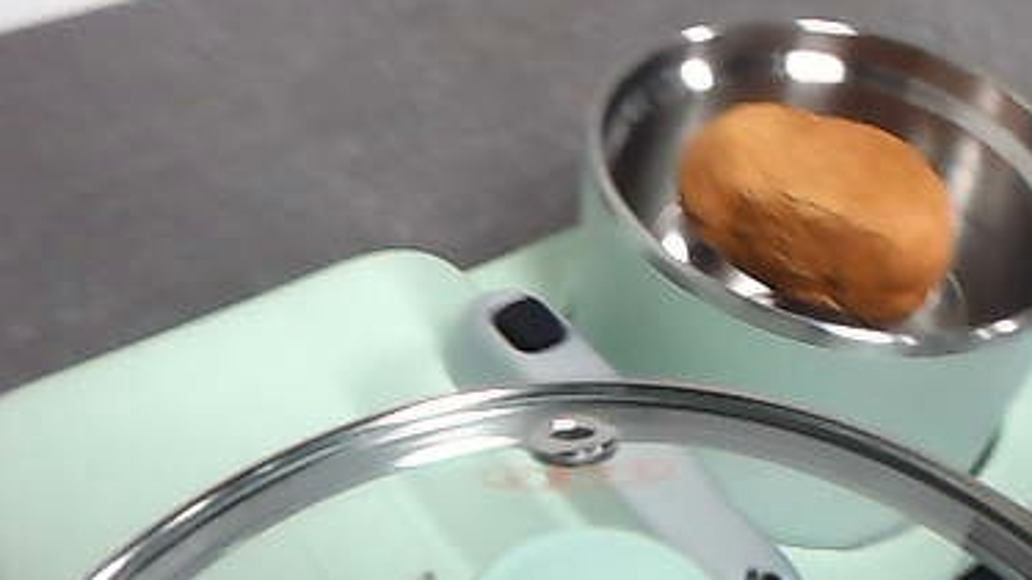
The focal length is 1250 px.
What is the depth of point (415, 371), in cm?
38.2
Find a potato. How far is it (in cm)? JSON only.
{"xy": [820, 203], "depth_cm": 38.2}
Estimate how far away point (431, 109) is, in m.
0.618
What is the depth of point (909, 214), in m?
0.382
